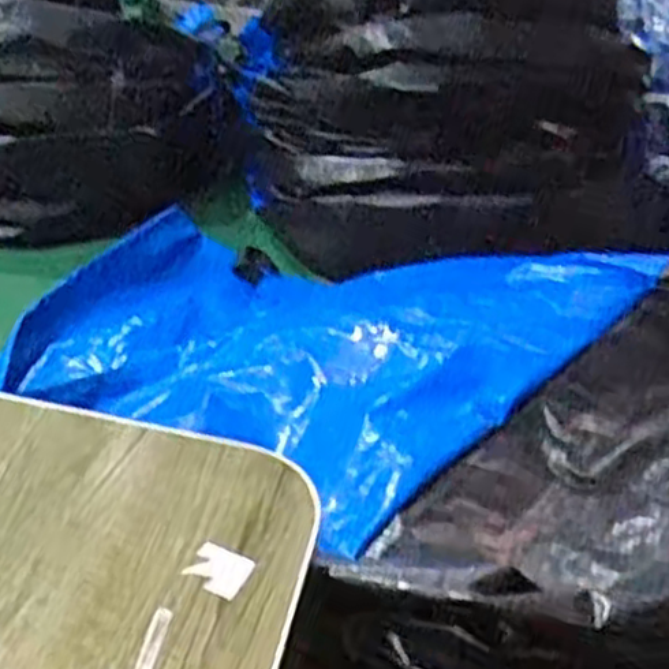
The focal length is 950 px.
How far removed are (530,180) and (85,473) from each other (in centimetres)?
138.8

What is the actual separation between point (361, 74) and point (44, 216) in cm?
63.1

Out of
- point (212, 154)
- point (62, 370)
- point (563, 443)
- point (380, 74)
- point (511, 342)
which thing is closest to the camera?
point (563, 443)

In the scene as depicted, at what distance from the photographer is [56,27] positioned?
1.677 metres

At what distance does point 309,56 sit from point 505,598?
1.339 m

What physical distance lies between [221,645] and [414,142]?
4.430 ft

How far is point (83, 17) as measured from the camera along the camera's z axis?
1688 mm

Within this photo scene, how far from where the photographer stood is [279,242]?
1.853 m

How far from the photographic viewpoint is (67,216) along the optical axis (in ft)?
5.680

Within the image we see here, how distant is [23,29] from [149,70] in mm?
234

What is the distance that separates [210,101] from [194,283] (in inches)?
21.30

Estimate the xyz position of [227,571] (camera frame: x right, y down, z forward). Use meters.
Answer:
(-0.061, 0.135, 0.549)

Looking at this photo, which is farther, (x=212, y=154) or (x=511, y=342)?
(x=212, y=154)

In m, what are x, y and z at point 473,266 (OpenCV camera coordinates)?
(0.174, -0.085, 1.201)

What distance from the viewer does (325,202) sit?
1.689m

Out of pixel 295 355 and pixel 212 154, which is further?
pixel 212 154

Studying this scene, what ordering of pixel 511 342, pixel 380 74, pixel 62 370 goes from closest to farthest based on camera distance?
pixel 511 342 → pixel 62 370 → pixel 380 74

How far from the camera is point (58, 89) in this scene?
1.698m

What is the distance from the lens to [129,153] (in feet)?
5.801

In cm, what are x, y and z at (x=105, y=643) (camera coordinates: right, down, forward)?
(-12.0, 16.2, 50.5)

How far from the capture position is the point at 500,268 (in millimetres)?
1194

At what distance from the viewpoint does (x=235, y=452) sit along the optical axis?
0.631 meters
